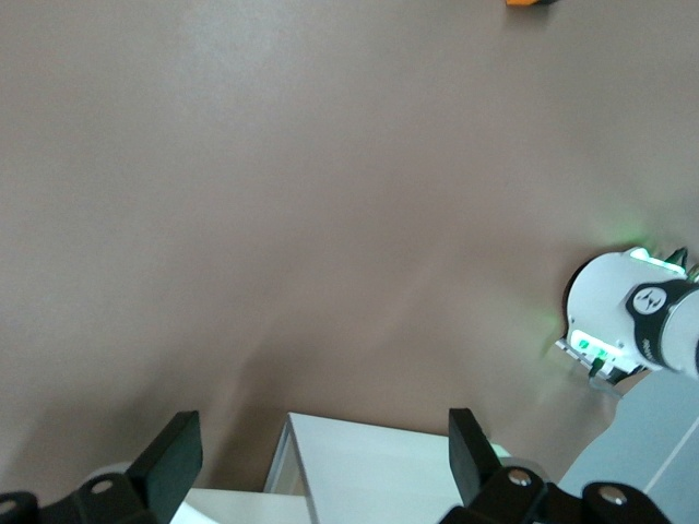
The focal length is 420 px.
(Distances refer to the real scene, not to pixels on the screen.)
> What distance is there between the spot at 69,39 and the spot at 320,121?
10.1 inches
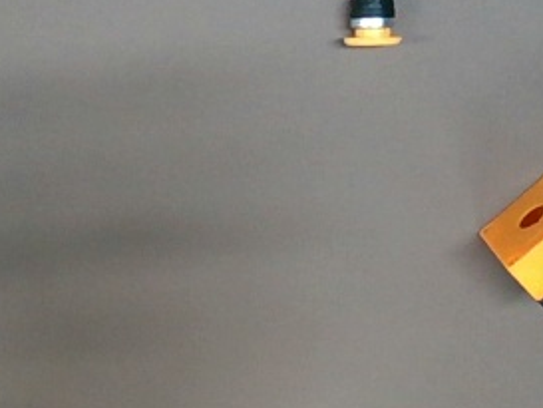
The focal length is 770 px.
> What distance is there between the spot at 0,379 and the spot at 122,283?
5.3 inches
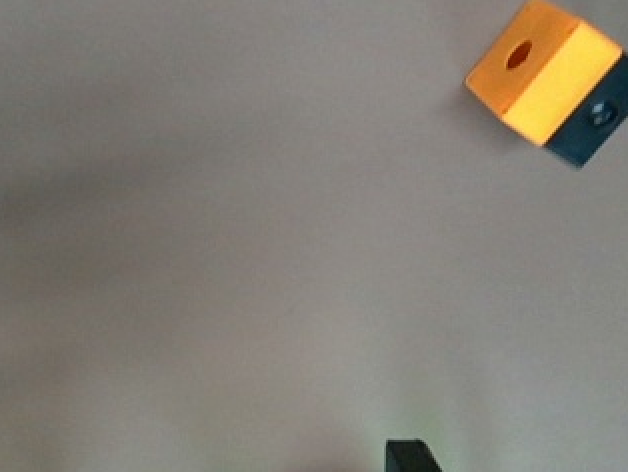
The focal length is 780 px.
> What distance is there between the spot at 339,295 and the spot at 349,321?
1.0 inches
